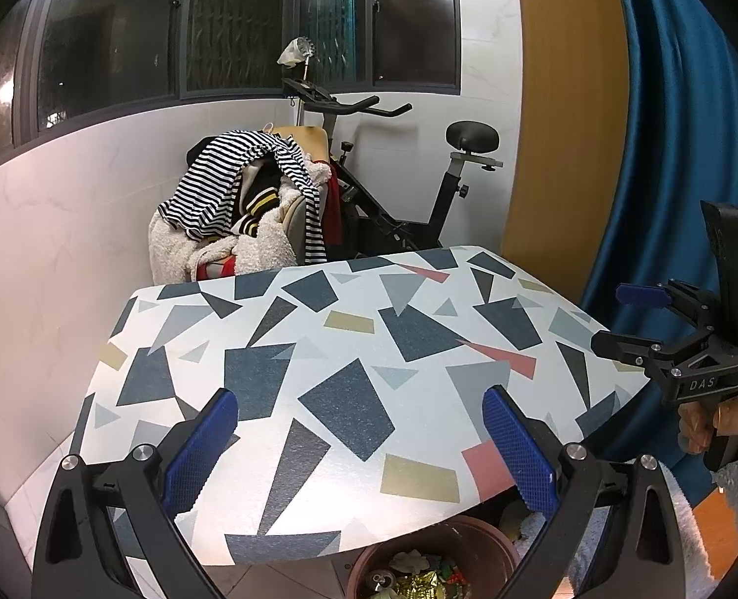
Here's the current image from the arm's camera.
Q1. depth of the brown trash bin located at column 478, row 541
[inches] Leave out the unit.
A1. 14.2

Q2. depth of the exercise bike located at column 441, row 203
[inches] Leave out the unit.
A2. 44.4

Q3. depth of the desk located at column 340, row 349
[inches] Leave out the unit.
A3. 18.3

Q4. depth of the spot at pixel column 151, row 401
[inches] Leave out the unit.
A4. 13.5

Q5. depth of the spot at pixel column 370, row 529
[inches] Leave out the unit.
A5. 9.4

